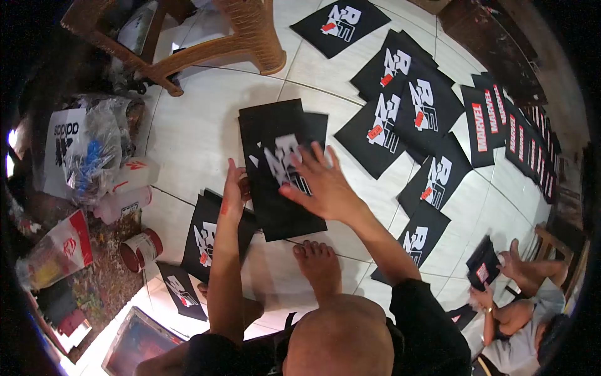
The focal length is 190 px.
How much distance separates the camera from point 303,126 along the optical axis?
1.475 feet

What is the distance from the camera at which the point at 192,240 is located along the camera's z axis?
503 millimetres

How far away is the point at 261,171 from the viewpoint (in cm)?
46.4

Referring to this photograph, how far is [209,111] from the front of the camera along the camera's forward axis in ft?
1.474

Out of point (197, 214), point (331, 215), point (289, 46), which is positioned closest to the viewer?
point (331, 215)

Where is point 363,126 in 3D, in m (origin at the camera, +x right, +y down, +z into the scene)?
(0.160, -0.162, 0.447)

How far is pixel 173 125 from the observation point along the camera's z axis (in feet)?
1.490

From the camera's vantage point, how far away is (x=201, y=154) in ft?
1.539

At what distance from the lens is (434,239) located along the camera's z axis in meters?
0.498

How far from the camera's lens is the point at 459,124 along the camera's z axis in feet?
1.371

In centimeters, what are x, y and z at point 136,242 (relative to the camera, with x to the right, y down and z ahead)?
(-51.2, 16.2, 42.2)

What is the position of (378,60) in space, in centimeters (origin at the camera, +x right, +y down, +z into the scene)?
(21.5, -35.6, 40.6)

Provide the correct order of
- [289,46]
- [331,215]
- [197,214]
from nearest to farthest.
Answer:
[331,215], [289,46], [197,214]

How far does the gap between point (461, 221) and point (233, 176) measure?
717mm

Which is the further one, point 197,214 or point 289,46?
point 197,214

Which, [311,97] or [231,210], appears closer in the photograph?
[231,210]

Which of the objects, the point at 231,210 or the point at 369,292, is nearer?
the point at 231,210

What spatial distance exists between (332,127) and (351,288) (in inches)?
18.75

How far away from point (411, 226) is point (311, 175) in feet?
1.167

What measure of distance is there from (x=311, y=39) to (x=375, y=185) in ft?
1.418

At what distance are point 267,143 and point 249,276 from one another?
0.384 m

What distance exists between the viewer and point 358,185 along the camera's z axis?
1.553 ft

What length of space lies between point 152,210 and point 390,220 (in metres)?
0.745
